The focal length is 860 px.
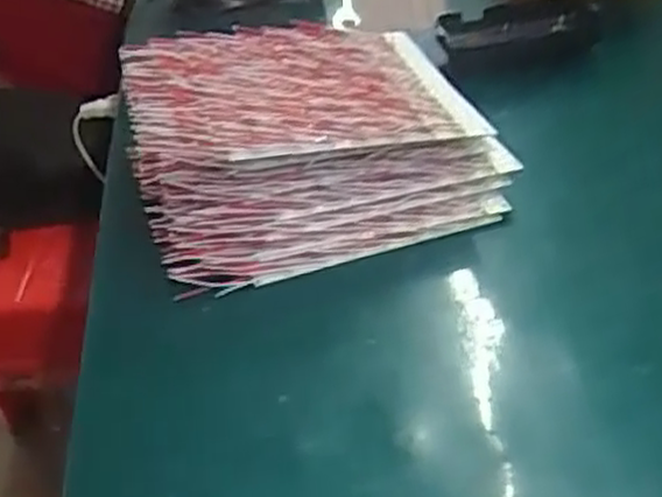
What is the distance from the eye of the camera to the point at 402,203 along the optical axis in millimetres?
460

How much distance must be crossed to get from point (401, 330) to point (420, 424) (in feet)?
0.19

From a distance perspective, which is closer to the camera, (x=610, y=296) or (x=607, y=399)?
(x=607, y=399)

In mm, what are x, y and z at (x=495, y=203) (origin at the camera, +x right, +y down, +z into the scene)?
(90, -24, 471)

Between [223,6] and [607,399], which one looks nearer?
[607,399]

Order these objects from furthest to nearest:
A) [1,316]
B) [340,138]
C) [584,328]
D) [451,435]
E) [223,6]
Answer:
1. [1,316]
2. [223,6]
3. [340,138]
4. [584,328]
5. [451,435]

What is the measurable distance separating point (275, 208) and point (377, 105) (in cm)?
7.8

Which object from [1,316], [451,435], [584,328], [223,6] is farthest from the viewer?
[1,316]

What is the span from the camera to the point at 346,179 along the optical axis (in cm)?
45.2

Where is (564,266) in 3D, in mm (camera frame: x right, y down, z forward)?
(119, 9, 443)

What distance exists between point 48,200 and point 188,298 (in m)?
0.54

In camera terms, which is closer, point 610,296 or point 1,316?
point 610,296

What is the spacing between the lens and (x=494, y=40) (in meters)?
0.59

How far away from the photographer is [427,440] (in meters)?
0.35

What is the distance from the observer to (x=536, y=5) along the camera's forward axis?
0.61 meters

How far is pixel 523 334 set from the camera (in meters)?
0.40

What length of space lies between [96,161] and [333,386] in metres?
0.44

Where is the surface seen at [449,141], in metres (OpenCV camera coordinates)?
(0.063, -0.056, 0.459)

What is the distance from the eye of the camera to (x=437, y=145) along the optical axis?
1.501 feet

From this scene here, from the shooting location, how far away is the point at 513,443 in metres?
0.35

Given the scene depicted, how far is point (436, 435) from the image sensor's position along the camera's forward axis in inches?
14.01

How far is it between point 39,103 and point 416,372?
65.7 cm

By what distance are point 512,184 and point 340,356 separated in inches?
5.76
